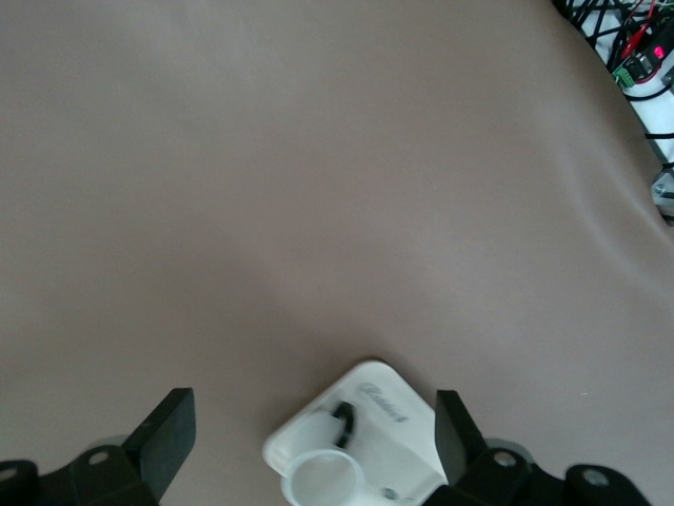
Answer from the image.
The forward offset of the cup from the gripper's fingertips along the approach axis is 35 cm.
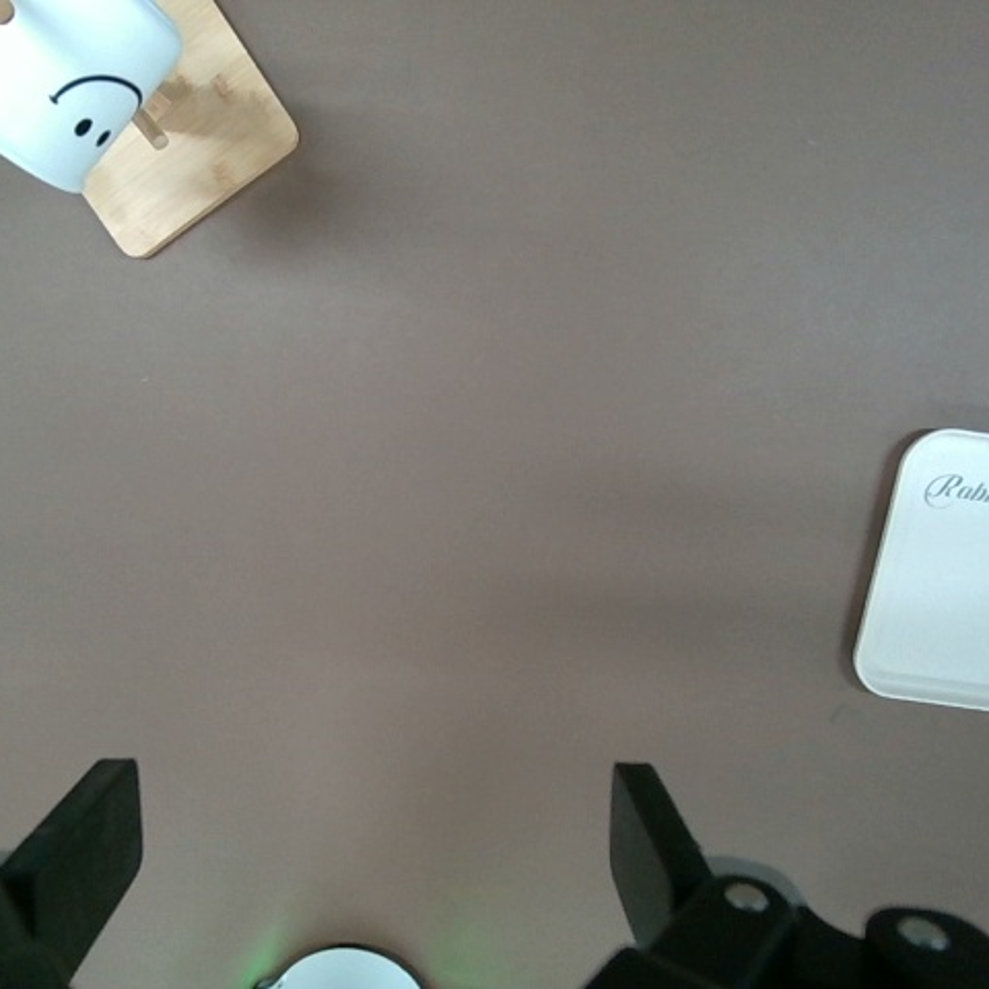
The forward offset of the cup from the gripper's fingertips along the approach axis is 18 cm.
